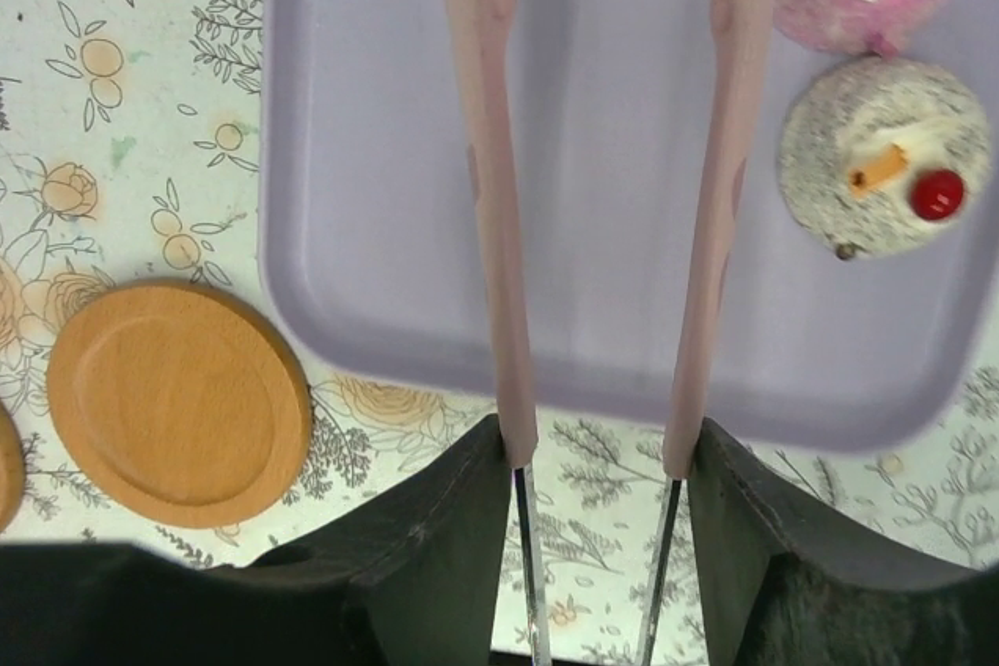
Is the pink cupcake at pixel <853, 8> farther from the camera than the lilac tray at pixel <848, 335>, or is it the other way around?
the lilac tray
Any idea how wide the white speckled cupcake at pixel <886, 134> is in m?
~0.054 meters
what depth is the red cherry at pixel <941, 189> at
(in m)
~0.166 meters
